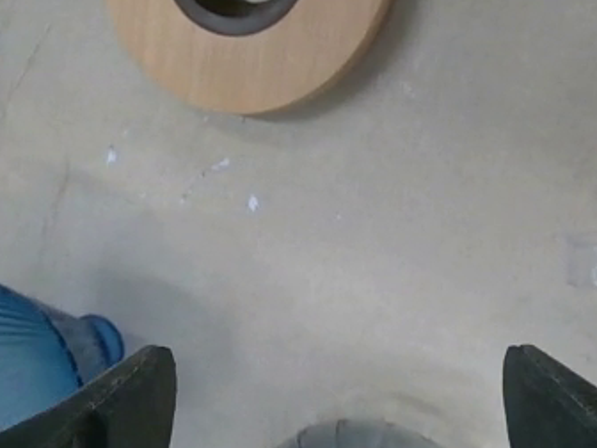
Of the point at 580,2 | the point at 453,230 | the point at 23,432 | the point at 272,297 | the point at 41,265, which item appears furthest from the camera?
the point at 41,265

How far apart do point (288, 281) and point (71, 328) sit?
0.091m

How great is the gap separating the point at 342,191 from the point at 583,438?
0.755 feet

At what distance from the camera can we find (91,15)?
35.1 centimetres

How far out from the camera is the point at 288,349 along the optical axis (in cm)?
33.9

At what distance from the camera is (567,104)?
28.8 cm

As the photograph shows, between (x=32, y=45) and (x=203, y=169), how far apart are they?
10.0 centimetres

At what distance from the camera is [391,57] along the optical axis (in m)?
0.309

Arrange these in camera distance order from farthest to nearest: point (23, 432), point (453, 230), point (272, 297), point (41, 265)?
point (41, 265) > point (272, 297) > point (453, 230) > point (23, 432)

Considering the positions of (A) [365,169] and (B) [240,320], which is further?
(B) [240,320]

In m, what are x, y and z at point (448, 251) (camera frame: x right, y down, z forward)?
(0.061, 0.011, 0.309)

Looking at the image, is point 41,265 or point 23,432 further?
point 41,265

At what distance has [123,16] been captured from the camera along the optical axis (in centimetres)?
31.7

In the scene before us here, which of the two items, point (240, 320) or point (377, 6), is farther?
point (240, 320)

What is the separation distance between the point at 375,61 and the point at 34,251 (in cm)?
18.8

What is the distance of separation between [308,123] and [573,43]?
0.354 feet

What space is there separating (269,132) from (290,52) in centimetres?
4.4

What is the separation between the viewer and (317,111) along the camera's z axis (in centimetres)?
32.2

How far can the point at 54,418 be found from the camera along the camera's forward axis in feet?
0.344

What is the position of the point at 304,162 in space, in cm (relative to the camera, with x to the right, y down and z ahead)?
(0.3, -2.5, 32.6)

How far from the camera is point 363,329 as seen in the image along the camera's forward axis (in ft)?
1.068

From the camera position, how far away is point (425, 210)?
1.020 ft

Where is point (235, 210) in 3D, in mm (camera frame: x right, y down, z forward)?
(-27, -5, 339)
